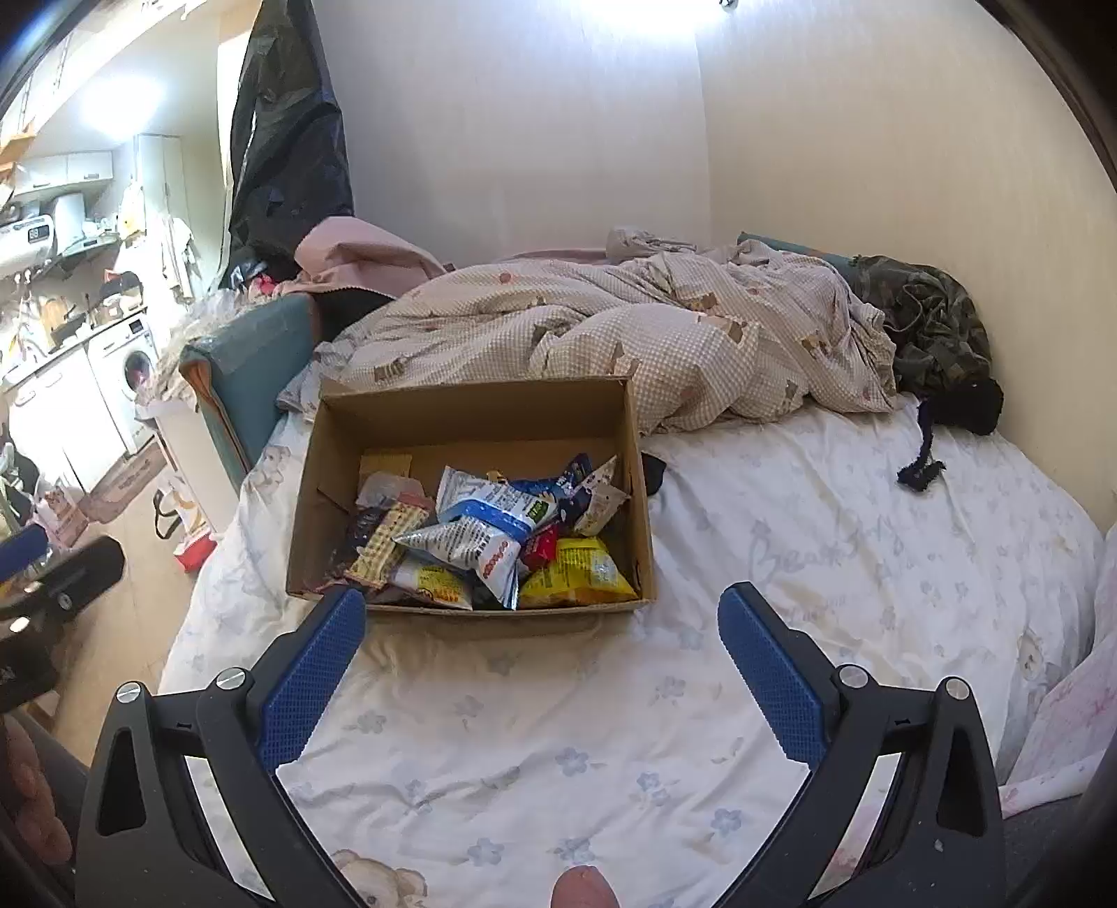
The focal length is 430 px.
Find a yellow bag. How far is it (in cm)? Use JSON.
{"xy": [583, 575], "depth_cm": 31.9}
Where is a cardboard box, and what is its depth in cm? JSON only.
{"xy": [525, 430], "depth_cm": 42.1}
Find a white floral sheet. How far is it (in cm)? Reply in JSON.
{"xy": [471, 761], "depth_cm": 24.6}
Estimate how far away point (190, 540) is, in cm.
99.4
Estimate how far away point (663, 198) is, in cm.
153.0
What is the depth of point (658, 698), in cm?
27.6
